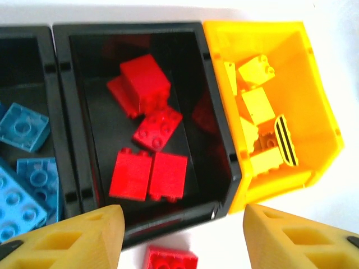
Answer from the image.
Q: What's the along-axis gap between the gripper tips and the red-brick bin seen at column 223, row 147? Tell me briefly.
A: 89 millimeters or so.
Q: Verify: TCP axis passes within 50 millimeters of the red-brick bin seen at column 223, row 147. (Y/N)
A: Y
